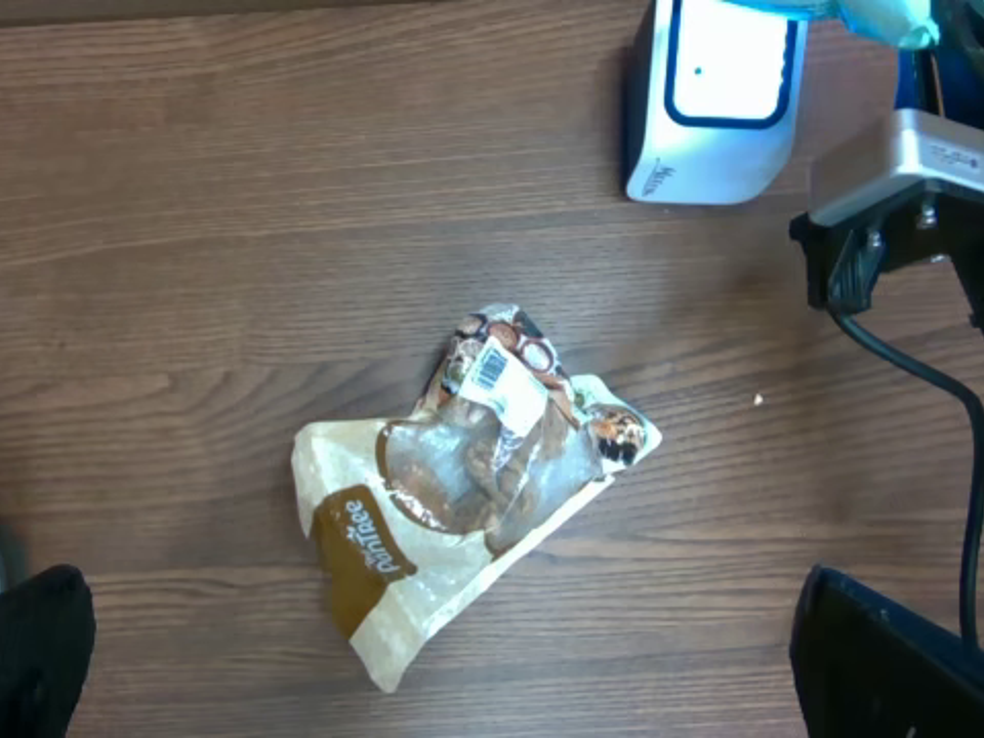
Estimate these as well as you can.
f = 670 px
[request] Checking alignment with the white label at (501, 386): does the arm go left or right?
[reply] Right.
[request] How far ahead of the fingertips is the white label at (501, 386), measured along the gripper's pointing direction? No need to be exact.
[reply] 26 centimetres.
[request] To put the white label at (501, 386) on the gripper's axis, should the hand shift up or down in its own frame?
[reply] Down.
